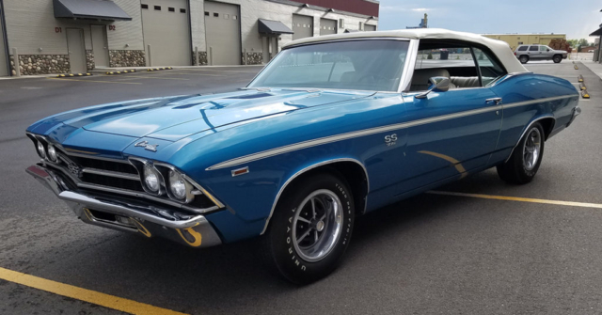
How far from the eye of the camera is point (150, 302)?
9.17ft

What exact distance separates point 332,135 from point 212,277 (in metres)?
1.19

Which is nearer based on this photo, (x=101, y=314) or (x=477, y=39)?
(x=101, y=314)

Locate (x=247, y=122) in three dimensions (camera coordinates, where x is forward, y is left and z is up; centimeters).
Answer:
(270, 30, 19)

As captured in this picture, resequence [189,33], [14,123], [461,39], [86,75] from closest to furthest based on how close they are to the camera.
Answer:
[461,39] → [14,123] → [86,75] → [189,33]

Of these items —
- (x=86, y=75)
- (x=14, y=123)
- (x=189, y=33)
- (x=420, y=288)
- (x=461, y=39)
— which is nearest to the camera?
(x=420, y=288)

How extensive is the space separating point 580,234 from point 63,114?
3.95m

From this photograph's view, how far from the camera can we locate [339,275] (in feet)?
10.3

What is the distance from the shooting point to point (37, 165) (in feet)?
10.5

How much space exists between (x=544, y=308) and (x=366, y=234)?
56.0 inches

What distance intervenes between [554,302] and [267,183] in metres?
1.79

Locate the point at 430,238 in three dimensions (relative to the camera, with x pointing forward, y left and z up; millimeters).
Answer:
(3748, -999, -625)

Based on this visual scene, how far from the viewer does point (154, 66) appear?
97.2 ft

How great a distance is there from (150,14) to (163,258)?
92.4 feet

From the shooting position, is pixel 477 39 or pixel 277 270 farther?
pixel 477 39

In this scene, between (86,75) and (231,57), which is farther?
(231,57)

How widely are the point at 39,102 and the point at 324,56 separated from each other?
10993 millimetres

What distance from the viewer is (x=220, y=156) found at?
2.39m

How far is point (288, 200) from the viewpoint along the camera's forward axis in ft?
9.00

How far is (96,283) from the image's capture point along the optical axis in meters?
3.03

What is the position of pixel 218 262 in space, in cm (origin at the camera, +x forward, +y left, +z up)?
(332, 56, -72)

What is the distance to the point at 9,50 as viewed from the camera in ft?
70.8

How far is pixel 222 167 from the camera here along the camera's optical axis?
94.2 inches
